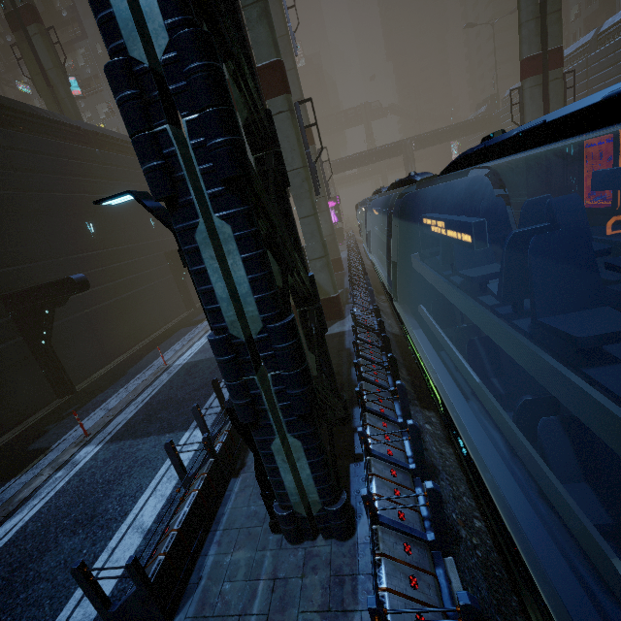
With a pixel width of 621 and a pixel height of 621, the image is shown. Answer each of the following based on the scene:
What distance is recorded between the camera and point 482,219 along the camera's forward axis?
8.87 feet

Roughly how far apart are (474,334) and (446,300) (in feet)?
5.03

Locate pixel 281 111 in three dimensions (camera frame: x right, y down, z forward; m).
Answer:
(-1.07, -7.46, 11.62)

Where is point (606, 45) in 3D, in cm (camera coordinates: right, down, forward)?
(2605, -2332, 2728)

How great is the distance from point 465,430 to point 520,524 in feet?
4.75

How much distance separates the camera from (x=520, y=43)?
1872cm

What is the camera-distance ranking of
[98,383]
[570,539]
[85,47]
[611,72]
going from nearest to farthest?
[570,539] → [98,383] → [611,72] → [85,47]

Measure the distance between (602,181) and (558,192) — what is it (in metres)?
19.5

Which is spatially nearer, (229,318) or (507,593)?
(229,318)

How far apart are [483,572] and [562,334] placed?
427cm

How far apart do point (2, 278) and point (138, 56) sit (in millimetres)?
14730

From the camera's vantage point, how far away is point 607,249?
12.3 feet

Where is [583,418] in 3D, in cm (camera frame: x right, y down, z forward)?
(160, 63, 182)

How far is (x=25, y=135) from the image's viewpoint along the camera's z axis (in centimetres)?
1505

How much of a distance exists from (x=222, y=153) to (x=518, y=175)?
180 feet

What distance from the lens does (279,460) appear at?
447 cm

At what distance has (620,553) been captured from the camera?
2.75 m

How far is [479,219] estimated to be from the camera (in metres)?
2.74

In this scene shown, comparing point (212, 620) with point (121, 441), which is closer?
point (212, 620)

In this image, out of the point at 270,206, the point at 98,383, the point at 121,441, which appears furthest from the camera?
the point at 98,383

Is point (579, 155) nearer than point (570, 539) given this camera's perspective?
No

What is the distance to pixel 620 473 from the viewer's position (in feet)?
11.1

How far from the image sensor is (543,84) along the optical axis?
1892cm
